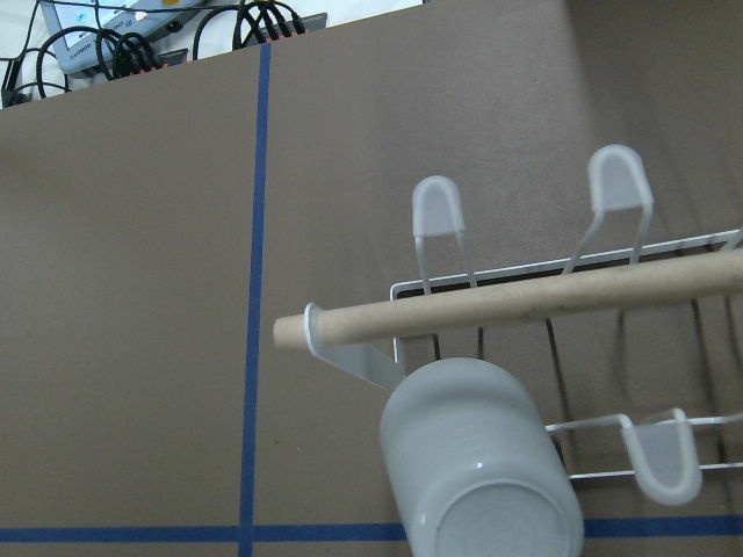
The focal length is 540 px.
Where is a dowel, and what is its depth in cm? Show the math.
Position in the image: (671, 281)
Edge pixels: (528, 280), (534, 319)
Apparent size = √((534 - 528)² + (319 - 280)²) = 39 px
Actual size ≈ 1.3 cm
Depth = focal length × actual size / apparent size = 540 × 1.3 / 39 = 18.0 cm
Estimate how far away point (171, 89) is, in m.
0.491
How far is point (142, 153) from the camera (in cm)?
47.7
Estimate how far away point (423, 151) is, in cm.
40.4
